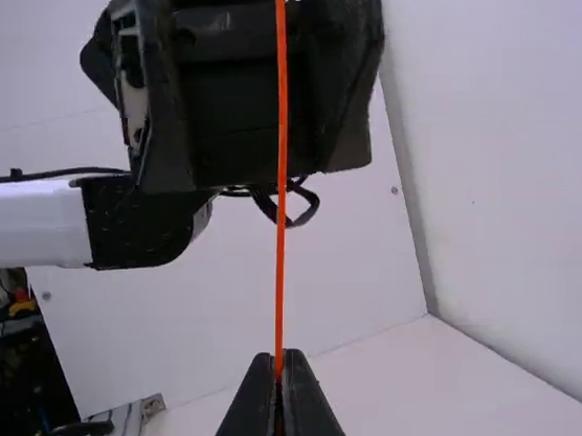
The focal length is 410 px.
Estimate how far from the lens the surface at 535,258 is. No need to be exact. Around 0.65 m.
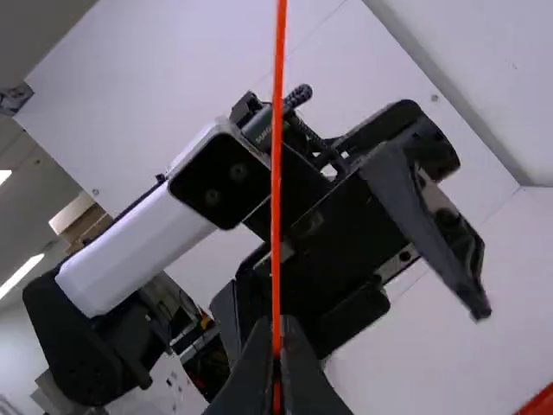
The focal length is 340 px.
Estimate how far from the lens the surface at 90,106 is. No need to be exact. Around 0.79 m.
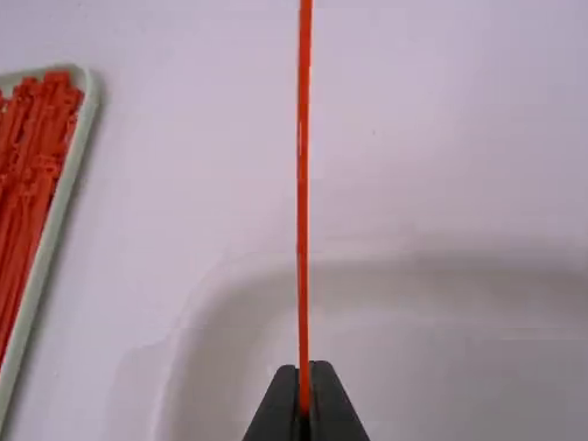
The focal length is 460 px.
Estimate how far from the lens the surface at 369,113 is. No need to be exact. Around 0.23 m.
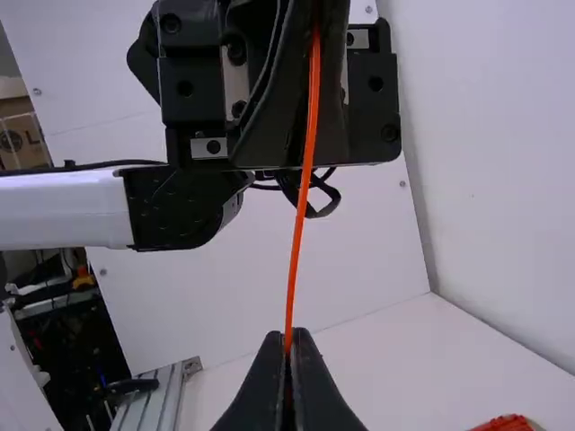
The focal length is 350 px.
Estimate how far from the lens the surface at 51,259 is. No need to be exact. Around 1.62 m.
